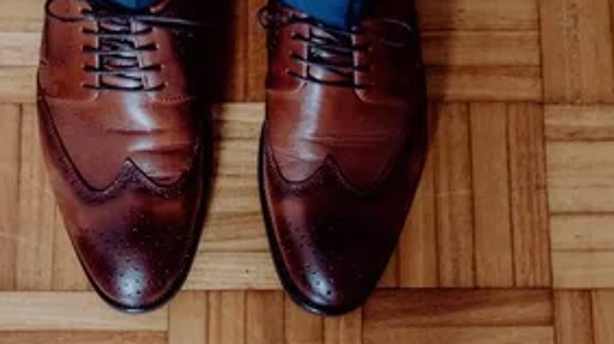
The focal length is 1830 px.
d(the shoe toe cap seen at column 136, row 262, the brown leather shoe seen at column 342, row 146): 5.9 in.
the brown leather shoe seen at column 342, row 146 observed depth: 45.2 in.
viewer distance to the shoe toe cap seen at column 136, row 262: 45.5 in.
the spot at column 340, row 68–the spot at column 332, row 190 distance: 3.1 in.
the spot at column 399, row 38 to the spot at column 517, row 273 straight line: 7.1 in.
